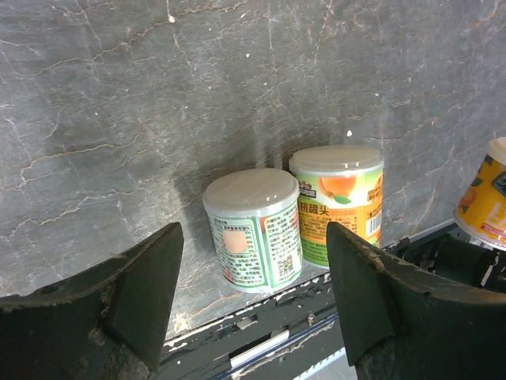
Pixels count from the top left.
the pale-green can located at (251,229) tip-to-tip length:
9 centimeters
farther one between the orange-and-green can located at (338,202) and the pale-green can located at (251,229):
the orange-and-green can
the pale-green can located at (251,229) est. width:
6 centimeters
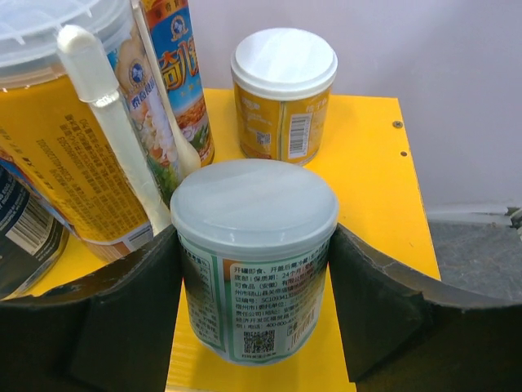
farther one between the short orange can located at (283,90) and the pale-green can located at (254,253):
the short orange can
